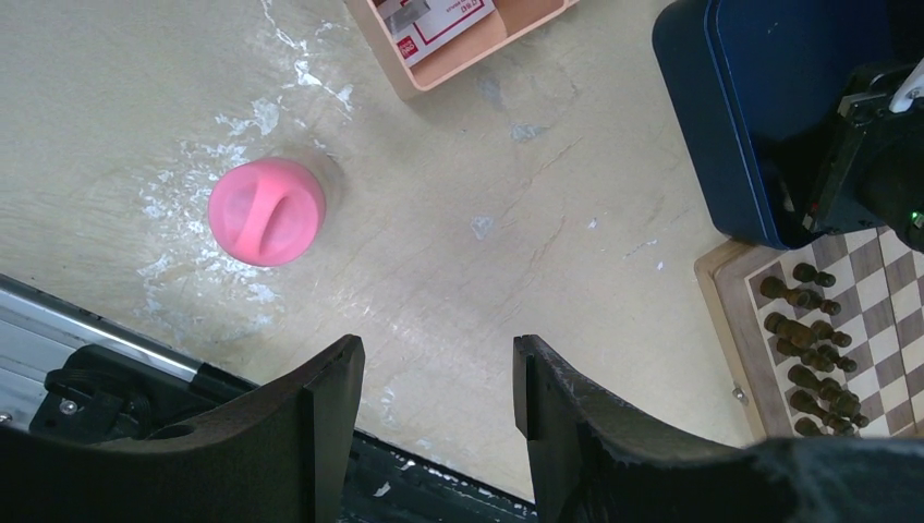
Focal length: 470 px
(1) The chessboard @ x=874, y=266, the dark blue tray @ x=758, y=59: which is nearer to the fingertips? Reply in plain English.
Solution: From the fingertips, the nearer of the chessboard and the dark blue tray is the dark blue tray.
